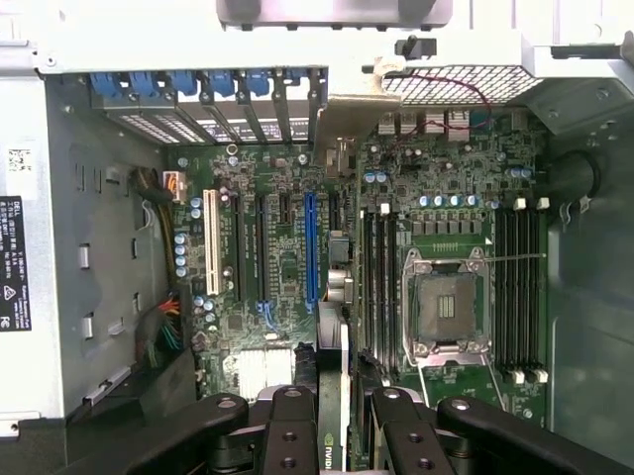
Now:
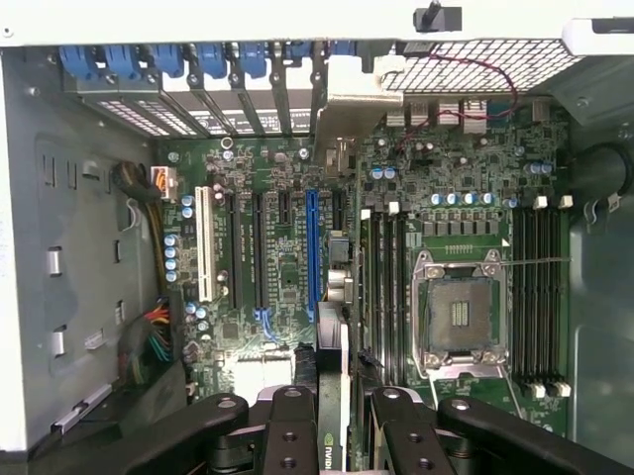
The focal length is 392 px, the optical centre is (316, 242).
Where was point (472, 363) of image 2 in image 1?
[457, 352]
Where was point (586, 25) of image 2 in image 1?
[546, 51]
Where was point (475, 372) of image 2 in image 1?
[461, 360]
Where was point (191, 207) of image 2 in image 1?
[199, 208]
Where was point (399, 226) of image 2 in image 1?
[390, 225]
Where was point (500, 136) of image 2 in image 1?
[483, 142]
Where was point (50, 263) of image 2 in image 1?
[80, 258]
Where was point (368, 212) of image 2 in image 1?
[362, 213]
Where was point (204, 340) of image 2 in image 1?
[211, 331]
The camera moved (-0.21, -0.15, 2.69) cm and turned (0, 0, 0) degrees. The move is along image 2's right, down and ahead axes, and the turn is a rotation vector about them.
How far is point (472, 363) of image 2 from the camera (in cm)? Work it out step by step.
In image 1: (457, 352)
Lens distortion: small
With the camera's turn undone = (457, 352) rotated by (0, 0, 0) degrees = (457, 352)
Shift in x = 457 - 472 = -15 px
Pixels from centre = 457 - 316 = 141 px
Depth = (focal length * move right - pixels from centre * move ahead) / shift = (392 * (-0.21) - 141 * 2.69) / (-15) = (-82.32 - 379.29) / (-15) = -461.61 / (-15) = 30.8 cm
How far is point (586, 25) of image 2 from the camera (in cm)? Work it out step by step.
In image 1: (546, 51)
Lens distortion: small
With the camera's turn undone = (546, 51) rotated by (0, 0, 0) degrees = (546, 51)
Shift in x = 546 - 586 = -40 px
Pixels from centre = 546 - 316 = 230 px
Depth = (focal length * move right - pixels from centre * move ahead) / shift = (392 * (-0.21) - 230 * 2.69) / (-40) = (-82.32 - 618.7) / (-40) = -701.02 / (-40) = 17.5 cm
